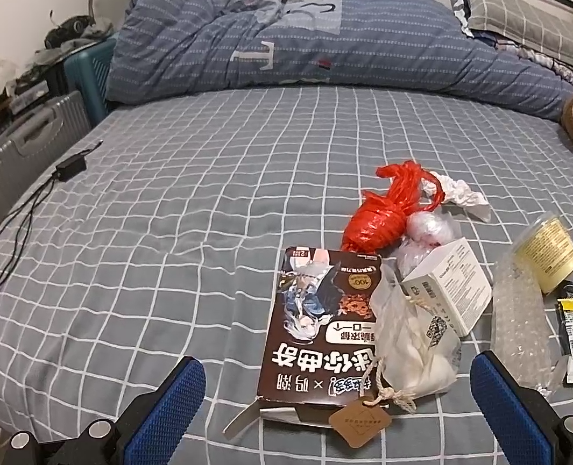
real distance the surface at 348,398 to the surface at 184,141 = 61.7 cm
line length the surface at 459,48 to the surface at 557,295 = 77.6 cm
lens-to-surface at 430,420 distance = 21.5 cm
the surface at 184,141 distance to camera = 66.7 cm
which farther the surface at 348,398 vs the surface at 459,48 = the surface at 459,48
